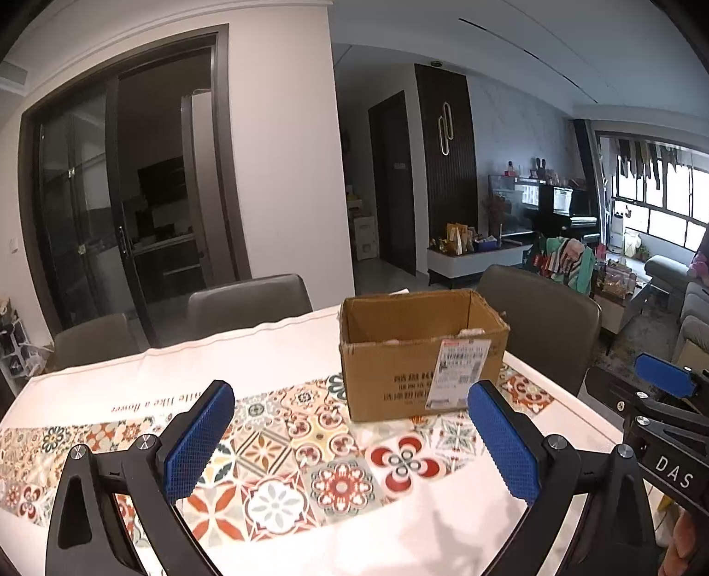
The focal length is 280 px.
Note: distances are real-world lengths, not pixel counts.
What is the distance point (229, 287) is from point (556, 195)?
4092 millimetres

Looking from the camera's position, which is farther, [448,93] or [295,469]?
[448,93]

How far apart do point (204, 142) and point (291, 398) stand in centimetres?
151.4

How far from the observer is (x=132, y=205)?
2677mm

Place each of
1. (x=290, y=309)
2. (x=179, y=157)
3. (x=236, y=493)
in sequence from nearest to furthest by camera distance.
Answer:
(x=236, y=493)
(x=290, y=309)
(x=179, y=157)

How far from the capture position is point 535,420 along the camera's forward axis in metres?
0.348

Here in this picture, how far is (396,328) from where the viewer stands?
19.72 inches

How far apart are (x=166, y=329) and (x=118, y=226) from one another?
1.475 meters

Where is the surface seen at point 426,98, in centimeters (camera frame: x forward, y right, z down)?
(224.9, 70.4, -185.6)

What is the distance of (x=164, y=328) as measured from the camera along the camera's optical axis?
2351 mm

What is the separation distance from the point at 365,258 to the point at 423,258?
112.7cm

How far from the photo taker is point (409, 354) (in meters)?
0.352

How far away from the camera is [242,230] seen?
4.635ft

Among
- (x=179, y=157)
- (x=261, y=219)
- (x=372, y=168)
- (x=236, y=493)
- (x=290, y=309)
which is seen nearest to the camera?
(x=236, y=493)

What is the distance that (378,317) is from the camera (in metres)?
0.492

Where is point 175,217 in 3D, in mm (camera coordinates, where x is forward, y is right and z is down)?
(2975, -2233, -920)

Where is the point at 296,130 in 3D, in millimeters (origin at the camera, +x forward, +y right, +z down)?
(1333, -304, -852)

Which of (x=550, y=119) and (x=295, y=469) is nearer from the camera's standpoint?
(x=295, y=469)

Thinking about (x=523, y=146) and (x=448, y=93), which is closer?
(x=448, y=93)

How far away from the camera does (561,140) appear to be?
299.9 centimetres

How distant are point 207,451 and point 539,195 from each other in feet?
13.377

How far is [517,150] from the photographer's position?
9.149 ft

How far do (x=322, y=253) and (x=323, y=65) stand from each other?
1137 mm
